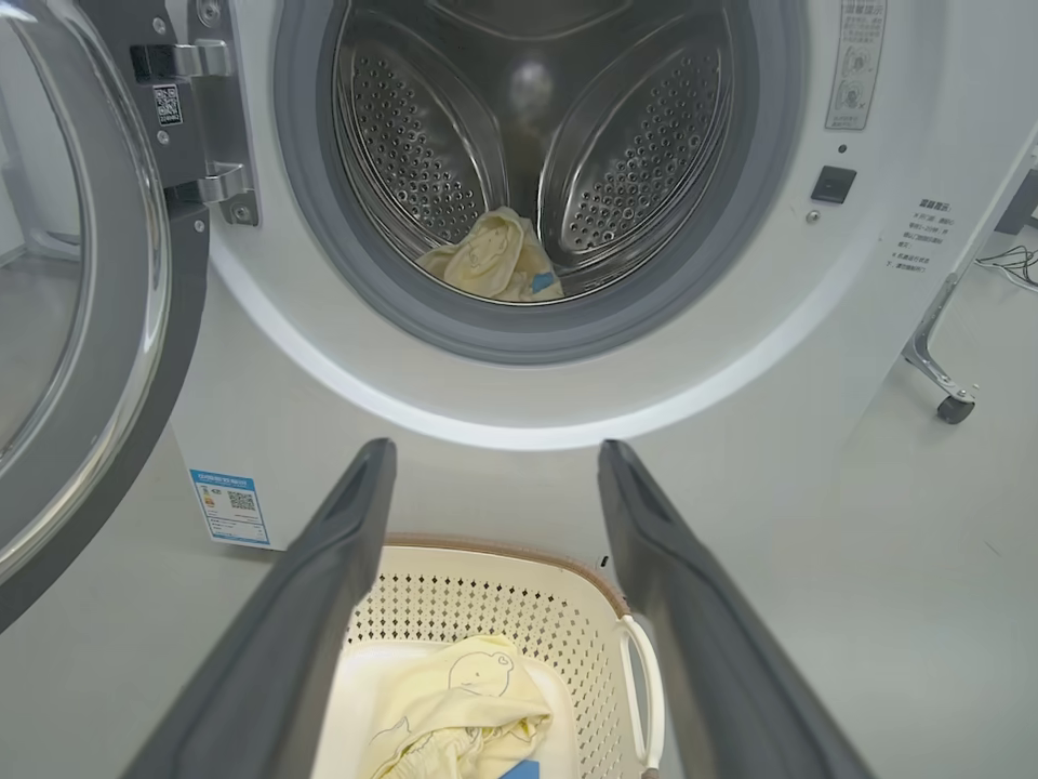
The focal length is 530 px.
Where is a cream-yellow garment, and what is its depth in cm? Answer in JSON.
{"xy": [464, 712], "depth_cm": 40.4}
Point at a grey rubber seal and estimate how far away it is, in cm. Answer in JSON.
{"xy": [579, 328], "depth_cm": 39.5}
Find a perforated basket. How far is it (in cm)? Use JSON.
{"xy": [458, 591], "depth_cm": 47.5}
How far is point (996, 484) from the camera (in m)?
0.809
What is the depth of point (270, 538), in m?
0.545
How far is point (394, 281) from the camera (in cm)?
39.0
